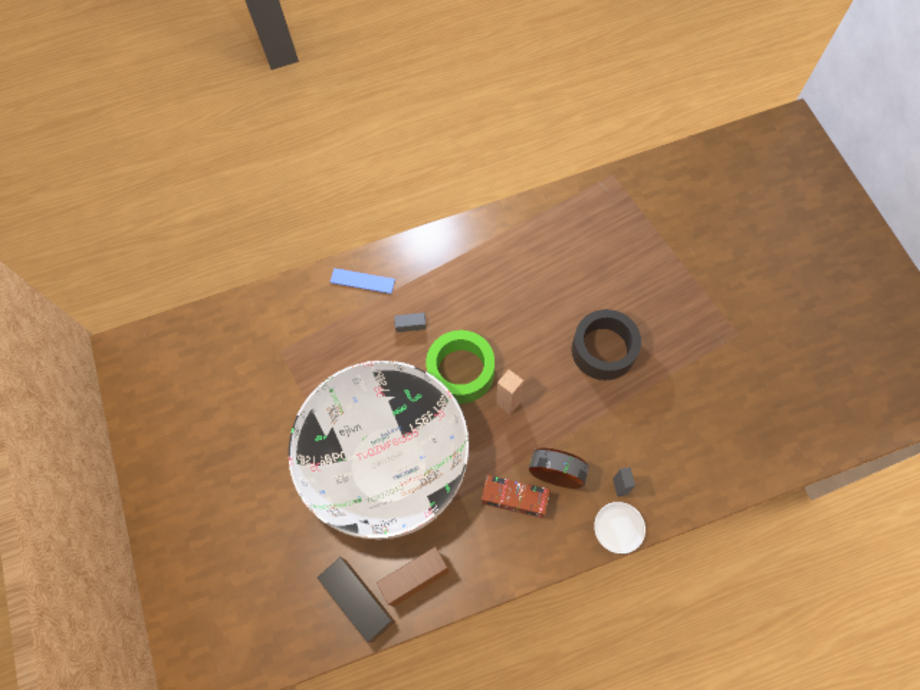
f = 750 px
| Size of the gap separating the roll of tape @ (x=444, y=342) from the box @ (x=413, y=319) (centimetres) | 4 centimeters |
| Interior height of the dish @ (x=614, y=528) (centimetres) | 1 centimeter |
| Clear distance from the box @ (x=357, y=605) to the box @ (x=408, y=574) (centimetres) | 1 centimeter |
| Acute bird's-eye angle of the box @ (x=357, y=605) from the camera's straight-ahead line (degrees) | 37 degrees |
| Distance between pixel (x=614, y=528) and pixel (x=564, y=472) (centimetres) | 13 centimeters |
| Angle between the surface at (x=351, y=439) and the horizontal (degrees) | 36 degrees |
